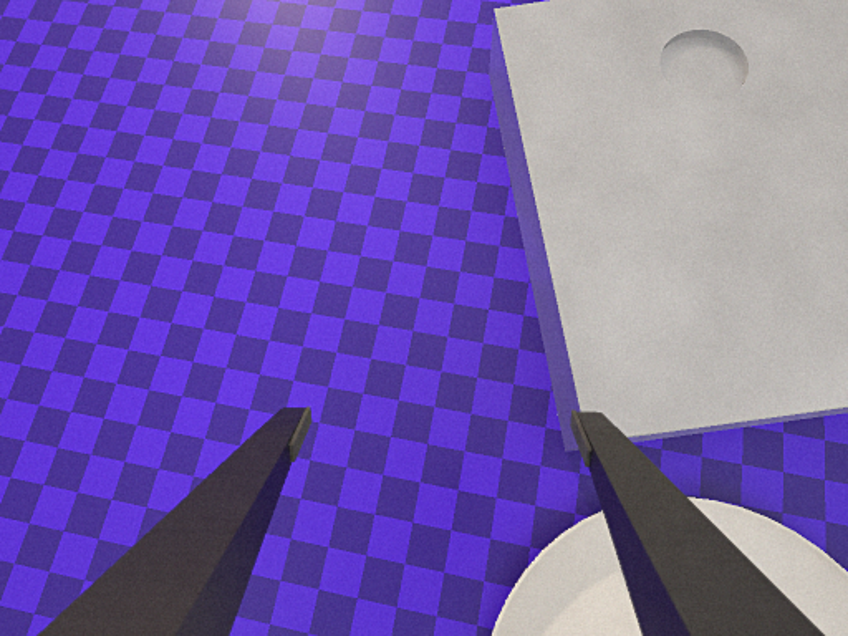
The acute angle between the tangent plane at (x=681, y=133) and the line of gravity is 90 degrees.
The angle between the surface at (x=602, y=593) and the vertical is 90 degrees.
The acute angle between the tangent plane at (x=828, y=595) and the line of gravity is 69 degrees.
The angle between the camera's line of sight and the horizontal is 72 degrees.
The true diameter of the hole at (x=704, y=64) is 1.6 inches.
